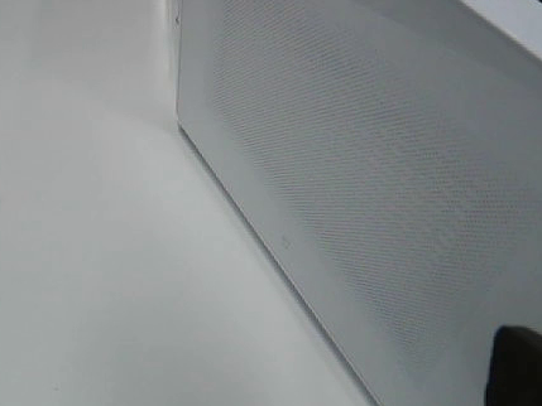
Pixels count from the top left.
**which of pixel <507, 289> and pixel <47, 158> does the camera see from farther away**
pixel <47, 158>

**Tell me the distance between the camera and pixel <468, 301>. Report lengths in inches. Digits only.**
11.3

**I want to know how far pixel <365, 209> is from the camera. Report lengths in inches. Digits only.**
13.2

**Say which is more distant from the camera: pixel <469, 405> or pixel <95, 39>.**
pixel <95, 39>

**Where along the depth axis is pixel <402, 342>, counting from the camera? Report lengths in inches. Digits only.**
13.5

